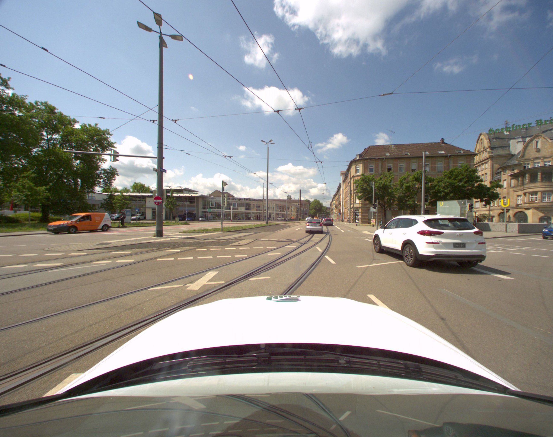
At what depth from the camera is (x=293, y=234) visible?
696 inches

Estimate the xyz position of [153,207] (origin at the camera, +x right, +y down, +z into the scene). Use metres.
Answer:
(-35.86, -2.69, 58.44)

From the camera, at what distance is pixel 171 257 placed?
7.47 m

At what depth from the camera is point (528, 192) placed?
42.7 m

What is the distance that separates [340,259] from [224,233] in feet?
39.6

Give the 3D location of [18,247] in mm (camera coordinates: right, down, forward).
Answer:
(-12235, 1387, 9673)

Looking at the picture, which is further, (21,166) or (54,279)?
(21,166)

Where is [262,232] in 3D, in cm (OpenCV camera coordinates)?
(-160, 134, 1893)

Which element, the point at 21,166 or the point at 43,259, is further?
the point at 21,166

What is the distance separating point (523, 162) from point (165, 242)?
71760 mm

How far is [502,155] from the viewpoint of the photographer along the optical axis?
55.1 metres

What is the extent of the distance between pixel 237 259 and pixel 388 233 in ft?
19.3

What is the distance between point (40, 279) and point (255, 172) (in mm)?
16275

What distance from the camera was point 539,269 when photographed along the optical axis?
232 inches

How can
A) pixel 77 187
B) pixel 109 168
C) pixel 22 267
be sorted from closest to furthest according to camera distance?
pixel 22 267, pixel 77 187, pixel 109 168

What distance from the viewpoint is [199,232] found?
17851mm

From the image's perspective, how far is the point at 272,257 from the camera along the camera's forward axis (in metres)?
7.76

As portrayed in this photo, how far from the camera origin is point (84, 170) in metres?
33.2

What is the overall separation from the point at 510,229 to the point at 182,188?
241 ft

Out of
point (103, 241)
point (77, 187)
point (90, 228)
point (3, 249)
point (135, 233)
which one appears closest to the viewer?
point (3, 249)

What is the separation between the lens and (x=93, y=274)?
5423 millimetres

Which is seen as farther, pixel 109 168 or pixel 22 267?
pixel 109 168

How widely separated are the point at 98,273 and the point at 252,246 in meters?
5.89
